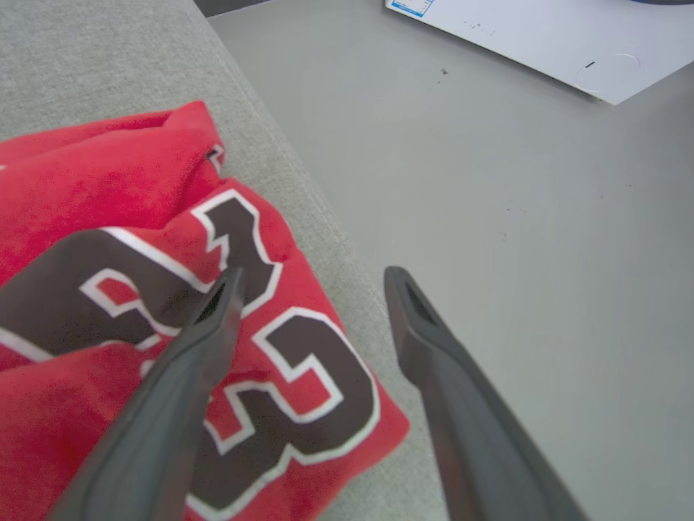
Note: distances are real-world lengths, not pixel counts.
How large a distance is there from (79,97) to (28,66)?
0.075ft

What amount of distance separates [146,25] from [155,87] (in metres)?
0.038

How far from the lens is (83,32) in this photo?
142 mm

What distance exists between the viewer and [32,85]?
0.412 feet

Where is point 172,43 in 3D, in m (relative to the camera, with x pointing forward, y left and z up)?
(0.163, 0.086, 0.107)

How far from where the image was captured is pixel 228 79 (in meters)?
0.173

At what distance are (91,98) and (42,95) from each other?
0.058 ft

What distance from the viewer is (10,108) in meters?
0.119

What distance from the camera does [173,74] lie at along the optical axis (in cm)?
15.8

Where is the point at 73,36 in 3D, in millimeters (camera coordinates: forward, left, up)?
(139, 120, 99)

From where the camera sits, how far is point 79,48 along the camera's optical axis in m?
0.139

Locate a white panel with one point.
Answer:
(570, 36)

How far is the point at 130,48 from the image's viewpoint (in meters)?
0.151

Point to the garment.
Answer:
(27, 304)

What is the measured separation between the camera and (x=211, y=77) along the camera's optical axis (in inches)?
6.61
